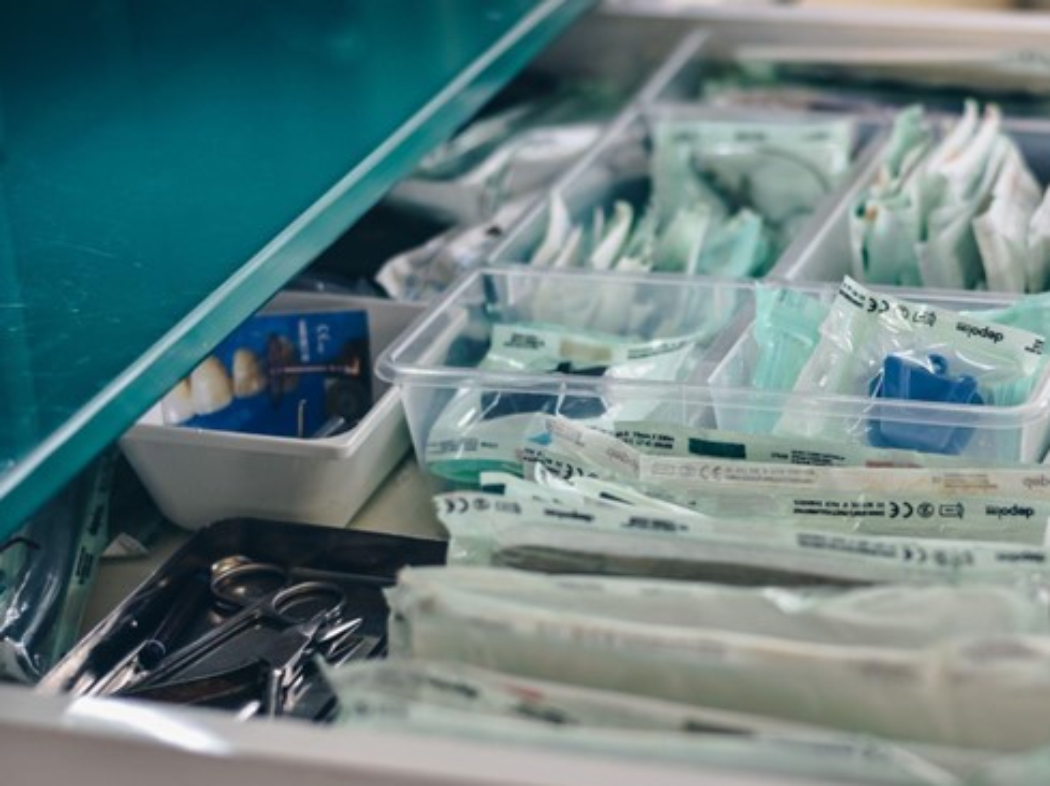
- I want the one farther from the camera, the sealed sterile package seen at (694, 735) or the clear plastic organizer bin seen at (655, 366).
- I'd go with the clear plastic organizer bin.
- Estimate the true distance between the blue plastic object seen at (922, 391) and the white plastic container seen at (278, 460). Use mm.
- Just about 206 mm.
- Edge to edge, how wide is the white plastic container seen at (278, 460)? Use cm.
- Somewhere near 8.5 cm.
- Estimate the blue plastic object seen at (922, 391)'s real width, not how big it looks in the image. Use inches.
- The blue plastic object seen at (922, 391): about 1.5 in.
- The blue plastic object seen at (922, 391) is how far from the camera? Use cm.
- Close to 96.0 cm.
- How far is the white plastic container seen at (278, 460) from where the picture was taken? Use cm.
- Roughly 96.7 cm from the viewpoint.
